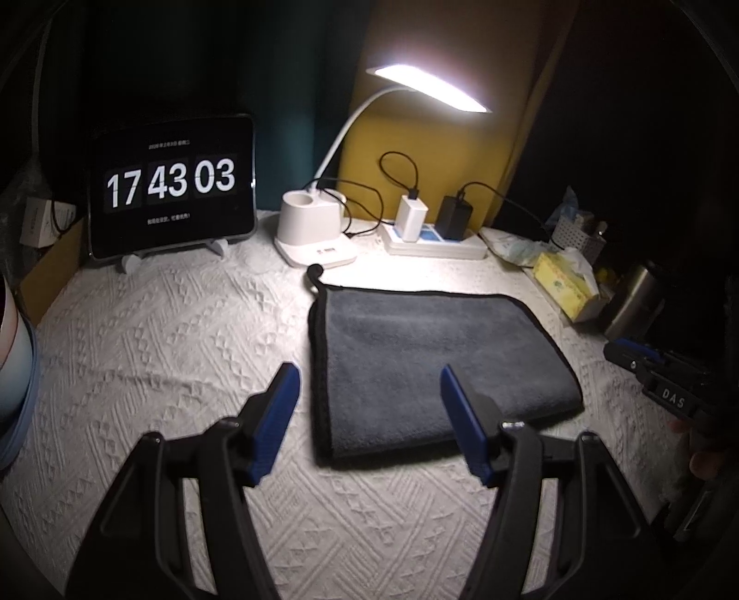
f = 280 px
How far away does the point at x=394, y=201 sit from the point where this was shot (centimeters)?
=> ~46.5 cm
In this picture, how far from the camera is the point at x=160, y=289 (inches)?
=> ~10.4 in
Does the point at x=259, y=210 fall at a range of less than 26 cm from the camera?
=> no
